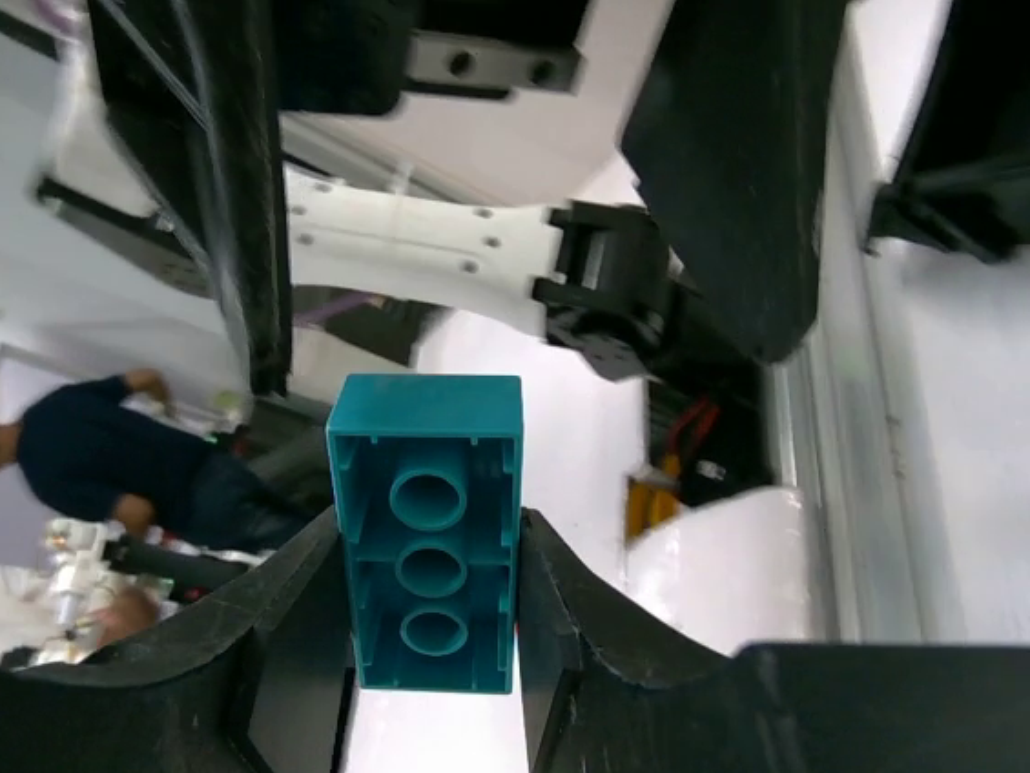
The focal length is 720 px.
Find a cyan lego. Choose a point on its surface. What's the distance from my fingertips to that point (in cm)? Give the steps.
Where the fingertips would meet: at (434, 521), depth ≈ 14.9 cm
Cyan lego: at (423, 447), depth ≈ 12.0 cm
Ahead = object depth − fingertip depth = 12.0 − 14.9 = -2.9 cm
Right of the fingertips ≈ -0.1 cm
Down from the fingertips ≈ -1.6 cm
Straight-line distance = √(ahead² + right² + down²) = √((-2.9)² + (-0.1)² + (-1.6)²) = 3.3 cm
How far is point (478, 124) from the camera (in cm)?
70.9
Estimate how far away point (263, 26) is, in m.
0.10
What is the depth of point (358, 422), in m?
0.12
